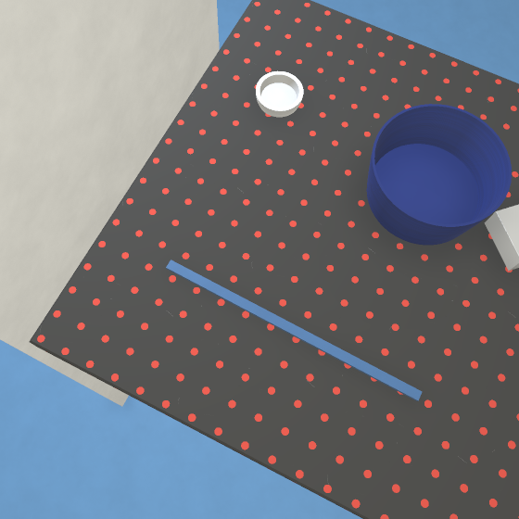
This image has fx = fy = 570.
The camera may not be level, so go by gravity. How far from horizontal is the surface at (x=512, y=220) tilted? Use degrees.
0°
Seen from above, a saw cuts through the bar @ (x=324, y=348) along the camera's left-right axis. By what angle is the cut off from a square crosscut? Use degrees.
66°
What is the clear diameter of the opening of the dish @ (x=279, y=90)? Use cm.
5 cm
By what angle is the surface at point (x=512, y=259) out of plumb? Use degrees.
0°
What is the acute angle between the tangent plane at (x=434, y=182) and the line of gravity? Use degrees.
90°
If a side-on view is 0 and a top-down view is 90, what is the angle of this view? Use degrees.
69°
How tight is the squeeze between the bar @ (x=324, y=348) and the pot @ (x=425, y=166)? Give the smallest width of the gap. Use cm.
14 cm
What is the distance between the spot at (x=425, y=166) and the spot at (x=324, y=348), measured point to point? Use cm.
24 cm
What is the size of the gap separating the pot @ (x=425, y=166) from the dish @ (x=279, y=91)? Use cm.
11 cm
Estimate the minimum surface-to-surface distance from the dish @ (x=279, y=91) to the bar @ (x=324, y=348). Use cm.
21 cm
